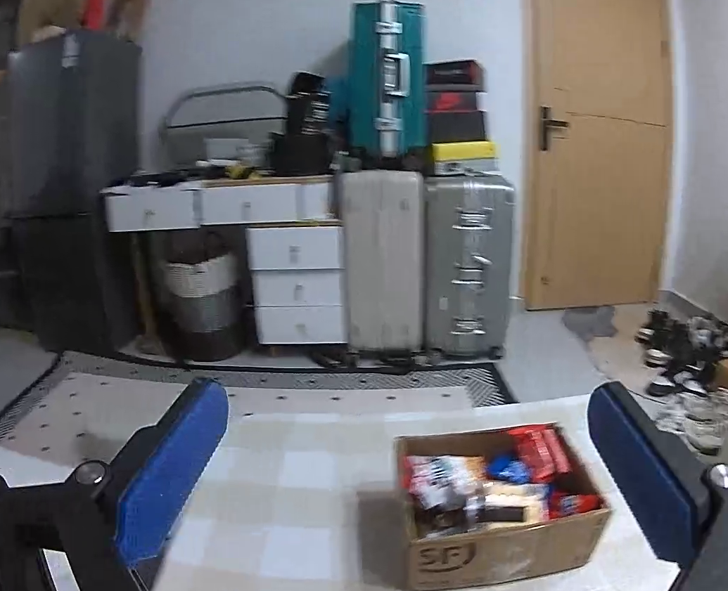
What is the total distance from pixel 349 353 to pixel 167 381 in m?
0.936

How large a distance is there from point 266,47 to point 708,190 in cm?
296.4

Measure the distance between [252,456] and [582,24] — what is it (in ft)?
9.152

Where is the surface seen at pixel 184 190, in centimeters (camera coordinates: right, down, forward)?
(-84.0, -46.8, 183.5)

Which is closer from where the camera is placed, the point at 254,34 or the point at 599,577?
the point at 599,577

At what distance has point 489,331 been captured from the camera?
6.415 ft

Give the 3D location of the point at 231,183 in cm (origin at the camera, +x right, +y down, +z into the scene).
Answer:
(-61.5, -49.7, 185.8)

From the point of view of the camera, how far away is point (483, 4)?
6.358ft

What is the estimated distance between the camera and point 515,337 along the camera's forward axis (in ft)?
7.682

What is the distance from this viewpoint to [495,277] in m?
1.855

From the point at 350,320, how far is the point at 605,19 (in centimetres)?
242.1

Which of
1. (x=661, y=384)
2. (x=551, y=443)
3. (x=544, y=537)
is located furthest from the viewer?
(x=661, y=384)

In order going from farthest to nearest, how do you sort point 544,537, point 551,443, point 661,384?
point 661,384, point 551,443, point 544,537

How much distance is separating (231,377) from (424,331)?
0.955m

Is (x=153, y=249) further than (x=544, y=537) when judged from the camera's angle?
Yes

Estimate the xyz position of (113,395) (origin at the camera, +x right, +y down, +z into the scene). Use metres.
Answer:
(-1.221, 0.506, 1.802)

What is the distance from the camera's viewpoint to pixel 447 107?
1.844 meters

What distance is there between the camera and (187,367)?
2093mm

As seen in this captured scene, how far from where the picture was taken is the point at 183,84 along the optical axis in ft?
7.068

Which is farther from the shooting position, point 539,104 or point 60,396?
point 539,104

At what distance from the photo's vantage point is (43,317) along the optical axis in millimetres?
2292

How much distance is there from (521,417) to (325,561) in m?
0.469

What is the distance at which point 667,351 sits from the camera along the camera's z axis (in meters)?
1.974
